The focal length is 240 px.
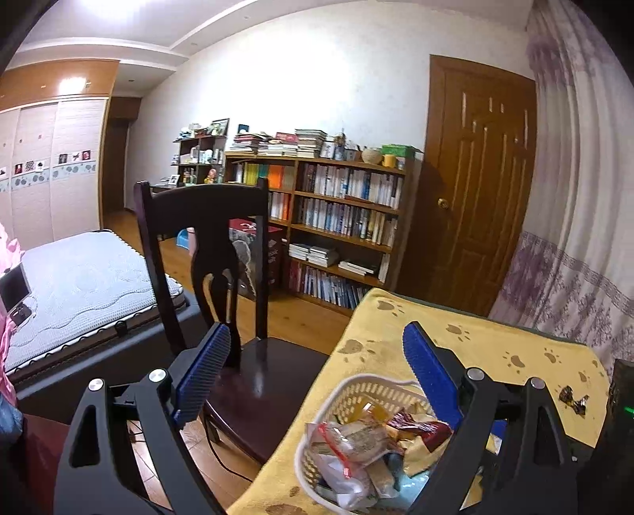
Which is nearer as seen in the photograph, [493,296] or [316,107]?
[493,296]

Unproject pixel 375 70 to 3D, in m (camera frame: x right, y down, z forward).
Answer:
(0.470, -1.475, 1.433)

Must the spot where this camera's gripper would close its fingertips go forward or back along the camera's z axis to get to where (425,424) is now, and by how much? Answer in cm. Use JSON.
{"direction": "forward", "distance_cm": 3.3}

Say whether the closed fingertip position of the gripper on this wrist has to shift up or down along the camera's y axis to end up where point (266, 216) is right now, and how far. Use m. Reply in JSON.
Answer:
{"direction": "up", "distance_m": 0.166}

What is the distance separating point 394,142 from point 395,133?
0.235 feet

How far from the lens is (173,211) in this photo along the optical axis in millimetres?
462

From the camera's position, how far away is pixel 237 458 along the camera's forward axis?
657 millimetres

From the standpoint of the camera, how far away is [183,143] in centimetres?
249.2

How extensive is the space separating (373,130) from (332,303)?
54.29 inches

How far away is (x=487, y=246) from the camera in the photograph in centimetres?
140.8

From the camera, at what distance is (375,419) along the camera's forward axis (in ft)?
0.63

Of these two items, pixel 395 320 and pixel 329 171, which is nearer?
pixel 395 320

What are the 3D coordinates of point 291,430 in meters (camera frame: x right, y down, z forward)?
(-0.026, 0.193, 0.226)

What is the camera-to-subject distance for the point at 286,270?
1996mm

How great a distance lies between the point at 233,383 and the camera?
0.61m

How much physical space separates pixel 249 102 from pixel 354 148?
1355mm

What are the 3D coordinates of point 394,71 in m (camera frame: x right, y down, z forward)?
(0.608, -1.426, 1.370)

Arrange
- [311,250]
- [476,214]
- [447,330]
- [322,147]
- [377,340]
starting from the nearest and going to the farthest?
1. [377,340]
2. [447,330]
3. [476,214]
4. [322,147]
5. [311,250]

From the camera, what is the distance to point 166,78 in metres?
2.77

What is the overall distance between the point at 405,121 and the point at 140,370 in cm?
218.1

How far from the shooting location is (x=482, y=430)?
0.137ft

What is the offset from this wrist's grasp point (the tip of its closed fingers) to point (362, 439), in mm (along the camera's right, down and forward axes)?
(38, 109, 23)

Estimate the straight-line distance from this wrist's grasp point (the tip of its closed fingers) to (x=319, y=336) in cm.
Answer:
152.1

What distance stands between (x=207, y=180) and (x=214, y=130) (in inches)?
23.60

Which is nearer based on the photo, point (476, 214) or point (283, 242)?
point (476, 214)

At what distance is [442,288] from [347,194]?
39.17 inches

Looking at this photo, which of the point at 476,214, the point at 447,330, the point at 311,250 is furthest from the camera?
the point at 311,250
